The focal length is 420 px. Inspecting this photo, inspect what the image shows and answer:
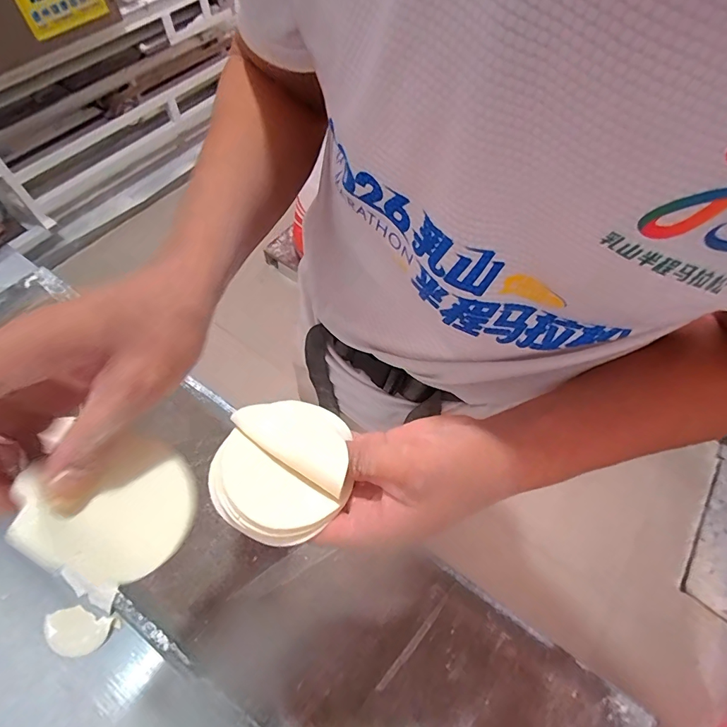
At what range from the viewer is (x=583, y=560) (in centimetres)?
134.1

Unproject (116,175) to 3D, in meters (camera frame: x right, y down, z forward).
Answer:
(-1.288, -0.982, 2.201)

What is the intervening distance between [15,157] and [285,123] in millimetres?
2466

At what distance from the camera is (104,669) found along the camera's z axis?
479mm

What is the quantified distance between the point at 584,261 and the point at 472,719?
0.503 metres

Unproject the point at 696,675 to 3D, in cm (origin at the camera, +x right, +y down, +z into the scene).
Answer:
(91.5, 85.7, 115.9)

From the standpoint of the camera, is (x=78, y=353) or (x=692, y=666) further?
(x=692, y=666)

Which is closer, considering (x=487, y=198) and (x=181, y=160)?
(x=487, y=198)

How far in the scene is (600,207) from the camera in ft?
0.618

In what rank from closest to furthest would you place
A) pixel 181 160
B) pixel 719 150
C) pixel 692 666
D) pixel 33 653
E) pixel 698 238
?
pixel 719 150 < pixel 698 238 < pixel 33 653 < pixel 692 666 < pixel 181 160

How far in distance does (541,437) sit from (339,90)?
24.7 cm

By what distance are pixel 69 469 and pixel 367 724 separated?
0.442 metres

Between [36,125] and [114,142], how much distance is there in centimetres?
32.2

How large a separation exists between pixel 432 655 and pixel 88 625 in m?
0.407

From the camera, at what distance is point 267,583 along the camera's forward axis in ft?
1.684

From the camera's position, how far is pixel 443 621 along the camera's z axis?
0.505m

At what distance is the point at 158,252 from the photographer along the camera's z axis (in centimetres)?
26.7

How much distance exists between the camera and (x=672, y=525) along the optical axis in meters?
1.392

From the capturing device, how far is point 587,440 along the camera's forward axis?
27.9 centimetres

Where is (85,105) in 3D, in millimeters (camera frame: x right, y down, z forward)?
(-1442, -1339, 2187)

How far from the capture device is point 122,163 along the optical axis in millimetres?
2197

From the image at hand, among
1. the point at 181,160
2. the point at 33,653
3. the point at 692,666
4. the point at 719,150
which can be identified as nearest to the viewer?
the point at 719,150

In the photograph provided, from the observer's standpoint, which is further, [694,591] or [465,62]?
[694,591]
